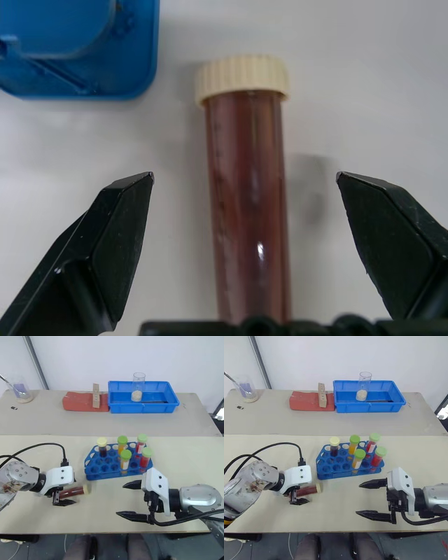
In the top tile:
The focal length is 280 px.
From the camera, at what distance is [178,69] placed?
11.8 centimetres

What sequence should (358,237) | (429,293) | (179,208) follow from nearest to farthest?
(429,293), (358,237), (179,208)

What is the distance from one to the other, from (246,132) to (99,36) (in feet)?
0.170

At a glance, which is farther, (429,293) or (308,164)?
(308,164)

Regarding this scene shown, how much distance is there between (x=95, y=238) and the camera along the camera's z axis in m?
0.062

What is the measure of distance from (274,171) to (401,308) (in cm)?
5.2

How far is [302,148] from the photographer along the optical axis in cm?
11.4

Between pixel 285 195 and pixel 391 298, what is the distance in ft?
0.143

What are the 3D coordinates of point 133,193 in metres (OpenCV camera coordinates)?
(-0.027, 0.007, 0.083)

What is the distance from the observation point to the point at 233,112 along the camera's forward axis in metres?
0.095

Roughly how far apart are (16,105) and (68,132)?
2.6cm

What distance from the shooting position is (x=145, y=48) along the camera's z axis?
113 millimetres

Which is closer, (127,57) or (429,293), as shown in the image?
(429,293)

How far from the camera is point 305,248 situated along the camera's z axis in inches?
4.26

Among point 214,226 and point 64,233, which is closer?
point 64,233

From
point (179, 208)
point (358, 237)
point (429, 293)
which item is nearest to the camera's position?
point (429, 293)

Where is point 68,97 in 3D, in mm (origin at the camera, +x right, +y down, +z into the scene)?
(-64, -30, 113)

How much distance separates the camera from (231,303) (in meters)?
0.093

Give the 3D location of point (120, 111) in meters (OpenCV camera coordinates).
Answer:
(-0.044, -0.025, 0.118)

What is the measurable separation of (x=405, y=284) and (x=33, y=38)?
4.60 inches

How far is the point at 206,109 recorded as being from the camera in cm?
10.4

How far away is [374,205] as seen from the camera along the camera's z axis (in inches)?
3.13

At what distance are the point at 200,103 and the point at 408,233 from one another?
7.7 cm
